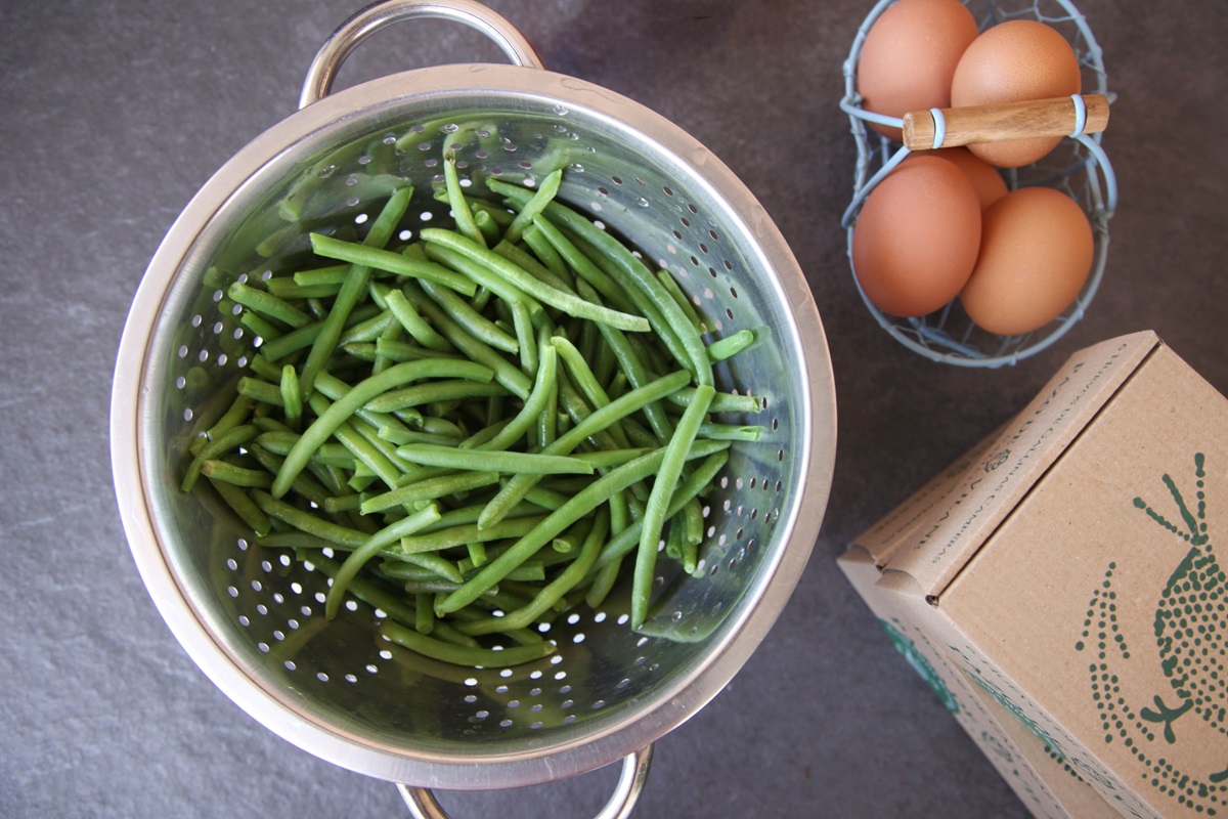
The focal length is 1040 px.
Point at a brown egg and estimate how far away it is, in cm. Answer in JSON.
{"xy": [917, 238], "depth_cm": 35.8}
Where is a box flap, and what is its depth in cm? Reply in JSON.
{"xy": [1008, 466], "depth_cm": 33.7}
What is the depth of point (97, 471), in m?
0.413
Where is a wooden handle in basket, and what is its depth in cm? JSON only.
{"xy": [1006, 121], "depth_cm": 34.2}
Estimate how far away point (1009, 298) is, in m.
0.371
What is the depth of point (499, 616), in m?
0.346
